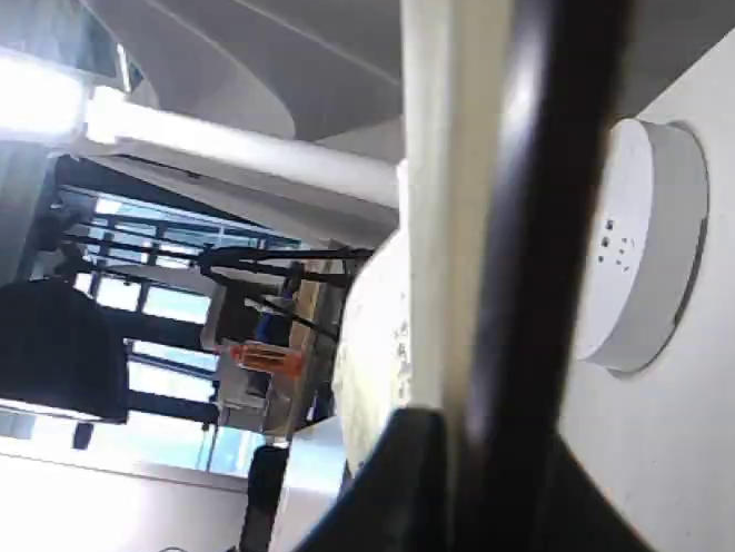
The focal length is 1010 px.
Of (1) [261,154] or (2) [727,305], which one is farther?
(1) [261,154]

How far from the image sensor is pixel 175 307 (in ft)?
14.841

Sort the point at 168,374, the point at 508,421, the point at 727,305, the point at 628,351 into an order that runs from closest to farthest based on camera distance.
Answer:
the point at 508,421
the point at 727,305
the point at 628,351
the point at 168,374

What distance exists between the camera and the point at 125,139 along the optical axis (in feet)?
1.825

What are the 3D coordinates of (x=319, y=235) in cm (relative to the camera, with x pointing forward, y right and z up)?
(304.3, -14.1, 12.1)

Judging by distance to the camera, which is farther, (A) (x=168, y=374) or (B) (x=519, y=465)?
(A) (x=168, y=374)

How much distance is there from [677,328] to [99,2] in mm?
1835

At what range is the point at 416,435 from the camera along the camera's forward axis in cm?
10.9

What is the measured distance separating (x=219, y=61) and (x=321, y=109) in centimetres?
24.0

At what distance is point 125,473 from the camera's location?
148.30 inches

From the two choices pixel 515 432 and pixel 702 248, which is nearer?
pixel 515 432

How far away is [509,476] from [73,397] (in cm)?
360.7

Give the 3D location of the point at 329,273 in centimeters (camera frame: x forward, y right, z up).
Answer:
(312.5, -11.4, 0.9)

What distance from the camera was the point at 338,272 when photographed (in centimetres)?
312.2

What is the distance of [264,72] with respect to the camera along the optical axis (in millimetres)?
2181

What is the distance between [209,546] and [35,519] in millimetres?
594

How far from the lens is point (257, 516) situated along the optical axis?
349.0 centimetres

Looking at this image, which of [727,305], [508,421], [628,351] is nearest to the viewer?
[508,421]

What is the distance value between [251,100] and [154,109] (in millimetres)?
1767

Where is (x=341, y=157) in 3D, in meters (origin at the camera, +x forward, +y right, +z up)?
(0.553, -0.014, 0.064)

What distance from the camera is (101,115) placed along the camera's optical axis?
1.776 feet

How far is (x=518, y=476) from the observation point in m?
0.088

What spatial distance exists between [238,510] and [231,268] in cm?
125.0
